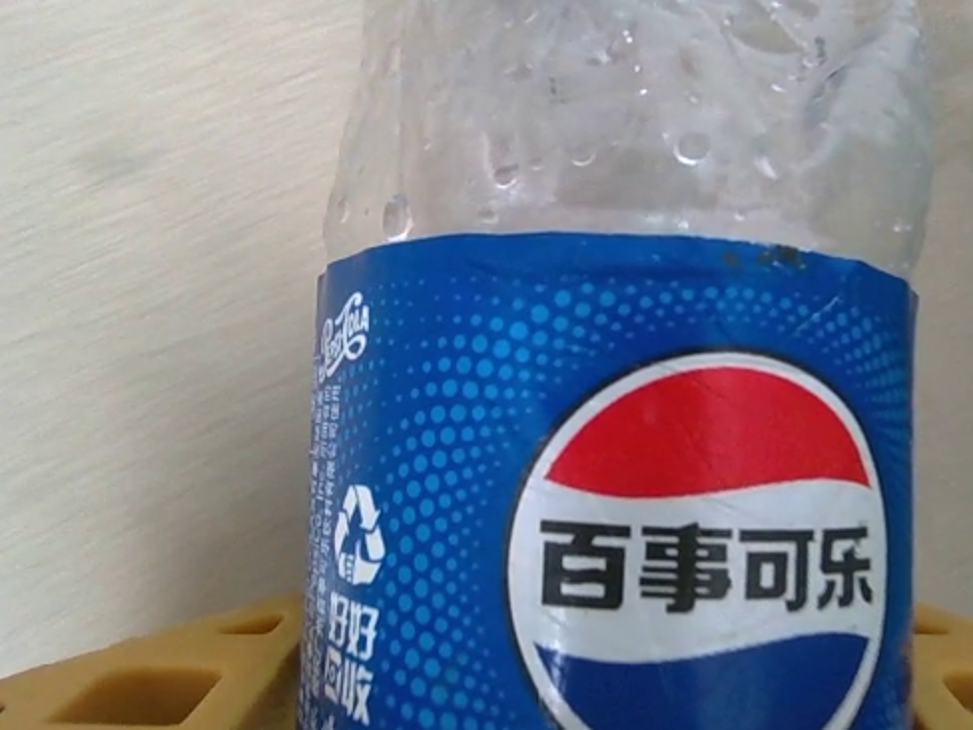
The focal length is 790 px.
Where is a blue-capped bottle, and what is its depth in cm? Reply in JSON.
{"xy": [611, 593], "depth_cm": 5.3}
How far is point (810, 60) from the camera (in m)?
0.069
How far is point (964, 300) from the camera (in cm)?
13.2
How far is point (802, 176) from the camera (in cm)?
6.4
